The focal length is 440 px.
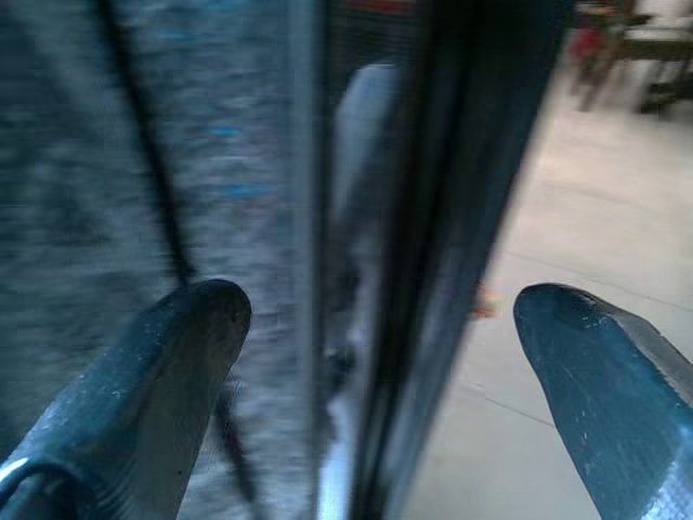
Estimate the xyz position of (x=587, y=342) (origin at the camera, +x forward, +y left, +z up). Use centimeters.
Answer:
(7.3, -4.0, -1.4)

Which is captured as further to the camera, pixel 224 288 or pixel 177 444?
pixel 224 288

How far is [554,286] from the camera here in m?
0.09

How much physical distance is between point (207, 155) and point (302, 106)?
0.080 ft

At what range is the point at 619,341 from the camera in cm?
6.7

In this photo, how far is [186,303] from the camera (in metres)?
0.08

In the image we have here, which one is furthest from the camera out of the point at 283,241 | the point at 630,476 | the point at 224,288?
the point at 283,241

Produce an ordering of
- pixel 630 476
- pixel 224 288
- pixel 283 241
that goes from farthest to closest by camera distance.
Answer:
pixel 283 241 > pixel 224 288 > pixel 630 476

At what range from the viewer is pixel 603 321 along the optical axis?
0.07 m

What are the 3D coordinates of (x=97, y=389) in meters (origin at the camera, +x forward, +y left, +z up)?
(0.059, 0.034, -0.018)

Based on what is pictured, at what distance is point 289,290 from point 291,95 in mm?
56

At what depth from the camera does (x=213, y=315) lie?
0.278 feet

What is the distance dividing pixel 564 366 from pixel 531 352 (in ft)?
0.05

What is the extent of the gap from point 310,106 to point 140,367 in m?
0.06

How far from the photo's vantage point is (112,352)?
65 mm

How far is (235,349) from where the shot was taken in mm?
100

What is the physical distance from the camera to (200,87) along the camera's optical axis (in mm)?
90

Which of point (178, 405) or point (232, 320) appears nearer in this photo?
point (178, 405)

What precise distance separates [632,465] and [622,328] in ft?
0.07

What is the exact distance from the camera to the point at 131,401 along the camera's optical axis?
0.06 metres

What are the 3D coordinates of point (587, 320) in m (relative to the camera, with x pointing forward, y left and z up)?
(0.074, -0.041, -0.011)

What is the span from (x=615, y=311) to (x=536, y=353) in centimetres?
2.1
